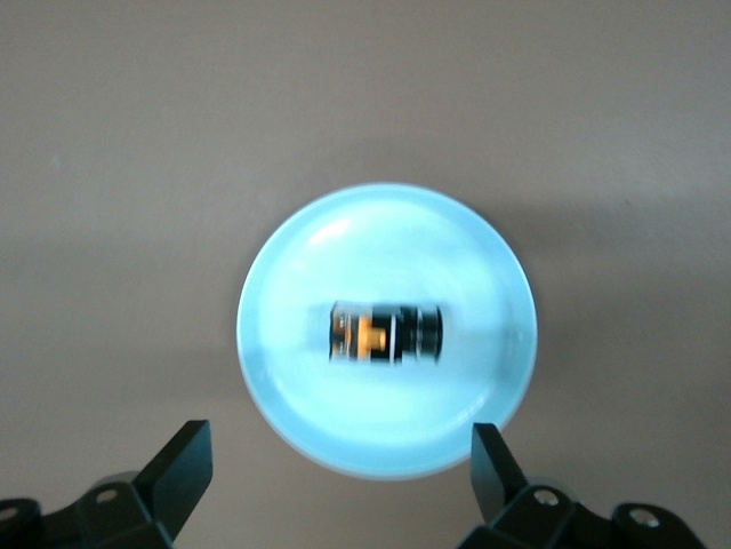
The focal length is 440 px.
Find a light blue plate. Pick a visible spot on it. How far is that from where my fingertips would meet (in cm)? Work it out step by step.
Where the fingertips would meet: pixel (341, 447), depth ~ 16.4 cm
Light blue plate: pixel (384, 243), depth ~ 27.7 cm
Ahead = object depth - fingertip depth = 27.7 - 16.4 = 11.3 cm
Right of the fingertips ~ 2.0 cm
Down from the fingertips ~ -8.5 cm
Total distance = sqrt(ahead**2 + right**2 + down**2) = sqrt(11.3**2 + 2.0**2 + (-8.5)**2) = 14.3 cm
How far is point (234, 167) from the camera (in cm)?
28.3
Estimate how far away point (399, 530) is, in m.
0.312
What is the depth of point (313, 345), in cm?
29.0
